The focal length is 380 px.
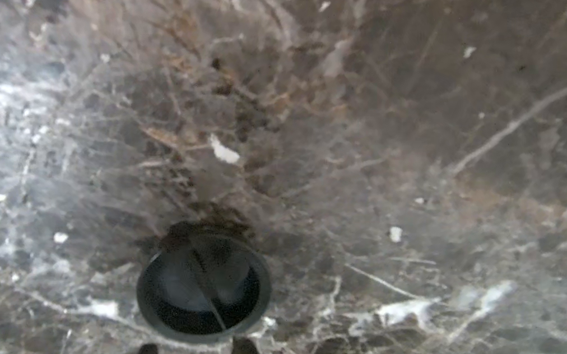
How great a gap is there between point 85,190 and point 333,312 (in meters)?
0.085

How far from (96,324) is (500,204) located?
0.405 ft

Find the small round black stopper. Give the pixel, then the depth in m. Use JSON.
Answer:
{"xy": [205, 287], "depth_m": 0.109}

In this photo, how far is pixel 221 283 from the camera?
0.110 metres

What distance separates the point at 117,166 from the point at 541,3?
10.4 cm

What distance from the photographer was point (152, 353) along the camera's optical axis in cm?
8.6

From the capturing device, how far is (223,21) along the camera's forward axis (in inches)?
3.11

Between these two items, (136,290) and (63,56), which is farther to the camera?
(136,290)

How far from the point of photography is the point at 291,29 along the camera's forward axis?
84mm

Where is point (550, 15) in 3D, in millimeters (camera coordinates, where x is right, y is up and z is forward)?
(59, 35, 101)

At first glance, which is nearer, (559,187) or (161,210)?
(161,210)

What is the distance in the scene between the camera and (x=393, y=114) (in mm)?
102

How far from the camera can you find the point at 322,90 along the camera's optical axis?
0.093 metres

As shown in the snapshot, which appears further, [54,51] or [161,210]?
[161,210]

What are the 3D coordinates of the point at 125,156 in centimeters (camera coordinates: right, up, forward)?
(-3.9, 0.5, 8.7)

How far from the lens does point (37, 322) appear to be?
10.3cm

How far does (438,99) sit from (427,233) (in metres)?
0.039

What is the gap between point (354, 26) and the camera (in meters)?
0.088
